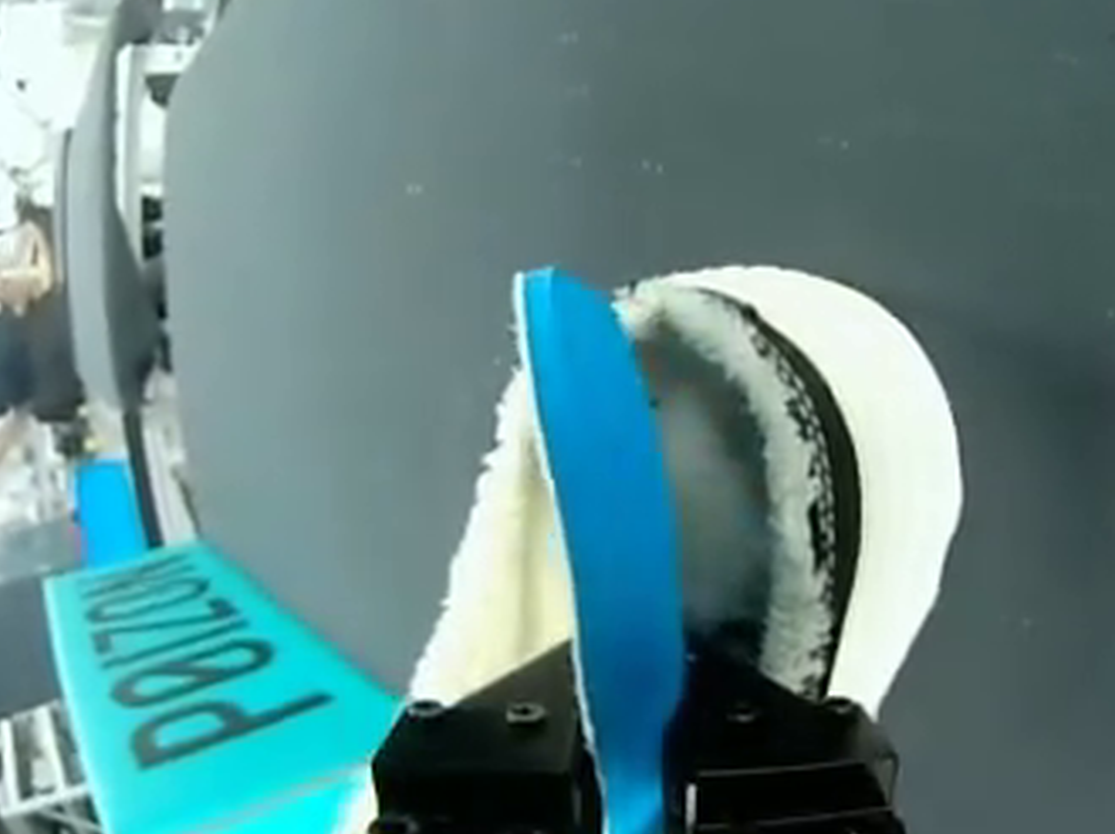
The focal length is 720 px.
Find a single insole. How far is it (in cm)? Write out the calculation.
Pixel: (592, 541)
Endpoints: (570, 566), (677, 548)
Apparent span = √((677 − 570)² + (566 − 548)²) = 109 px
True span ≈ 1.3 cm
Distance = focal length × true span / apparent span = 720 × 1.3 / 109 = 8.6 cm
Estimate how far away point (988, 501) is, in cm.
11.8
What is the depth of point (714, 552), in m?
0.109
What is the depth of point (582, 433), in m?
0.083
